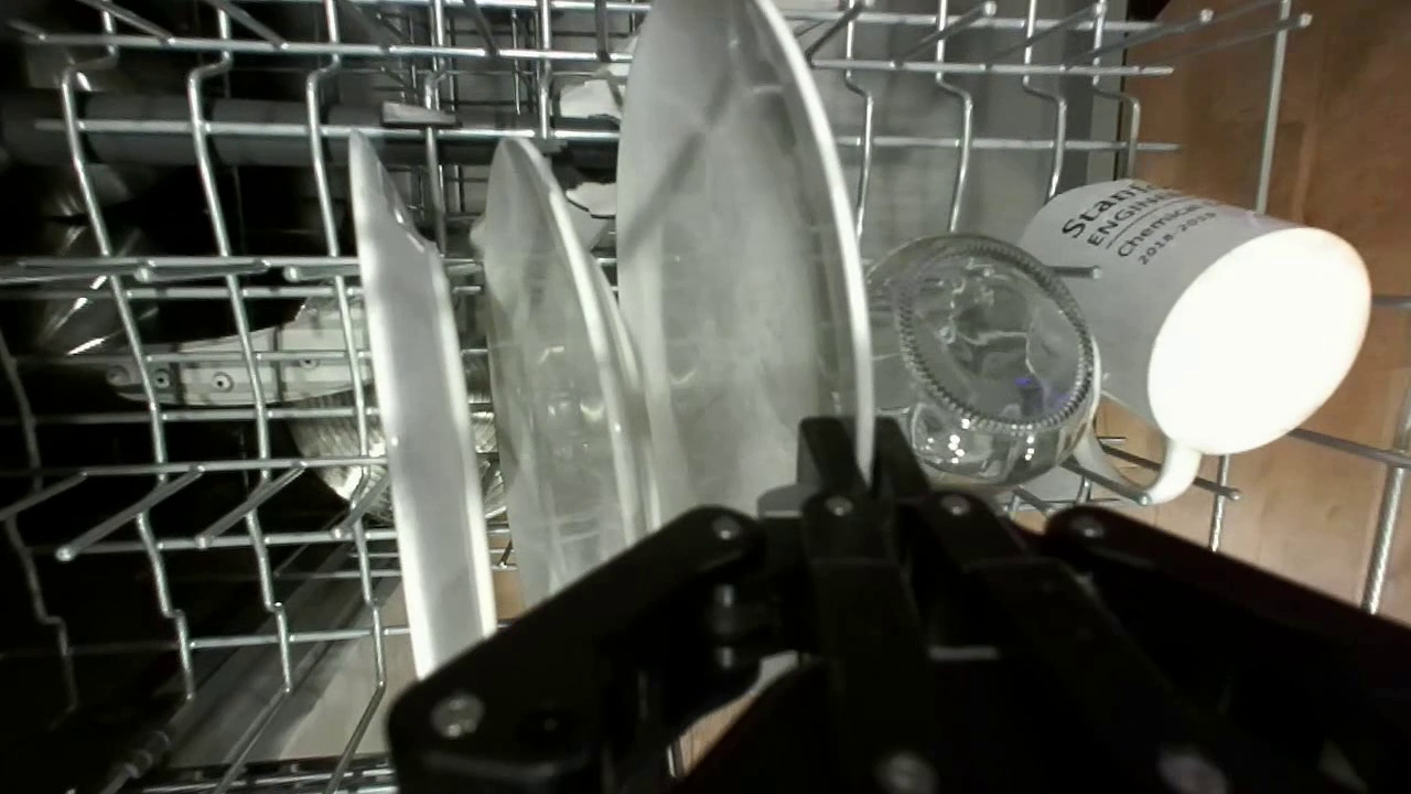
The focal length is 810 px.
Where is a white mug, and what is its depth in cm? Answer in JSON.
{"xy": [1227, 301], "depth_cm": 26.1}
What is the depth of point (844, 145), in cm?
33.4
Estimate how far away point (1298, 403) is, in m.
0.283
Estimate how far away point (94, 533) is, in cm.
26.6
